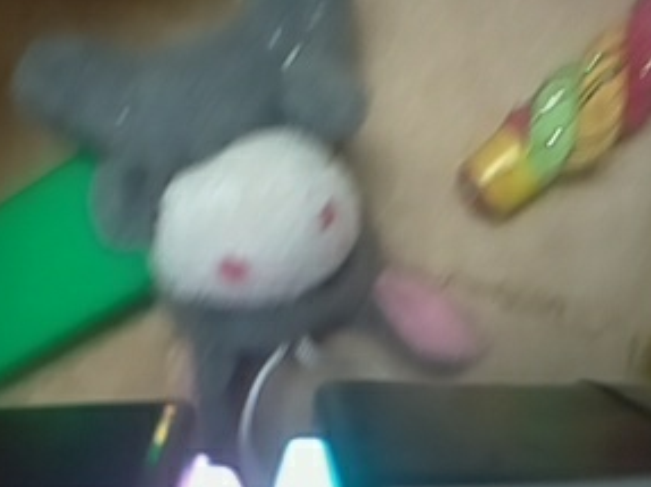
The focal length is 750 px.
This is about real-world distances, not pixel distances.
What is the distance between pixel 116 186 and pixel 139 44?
0.037 m

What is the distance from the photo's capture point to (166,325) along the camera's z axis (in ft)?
0.505

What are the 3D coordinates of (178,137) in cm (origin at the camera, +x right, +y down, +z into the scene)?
(-2.5, -1.8, 12.8)

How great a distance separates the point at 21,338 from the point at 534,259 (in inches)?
4.00

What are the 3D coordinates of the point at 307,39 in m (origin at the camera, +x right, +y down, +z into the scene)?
(-0.003, -0.035, 0.129)

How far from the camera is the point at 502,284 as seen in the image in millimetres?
146

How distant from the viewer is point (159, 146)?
12.8 cm

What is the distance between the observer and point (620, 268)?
0.143 meters

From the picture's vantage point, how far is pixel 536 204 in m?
0.145

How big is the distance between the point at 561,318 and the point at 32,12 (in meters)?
0.125

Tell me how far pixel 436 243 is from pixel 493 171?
0.064ft

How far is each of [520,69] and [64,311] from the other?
100 mm

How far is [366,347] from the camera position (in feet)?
0.479

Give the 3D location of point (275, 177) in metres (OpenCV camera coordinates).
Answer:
(-0.008, -0.010, 0.116)

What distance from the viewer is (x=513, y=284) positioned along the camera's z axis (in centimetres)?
14.6

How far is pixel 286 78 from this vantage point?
12.7 cm

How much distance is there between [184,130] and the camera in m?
0.127
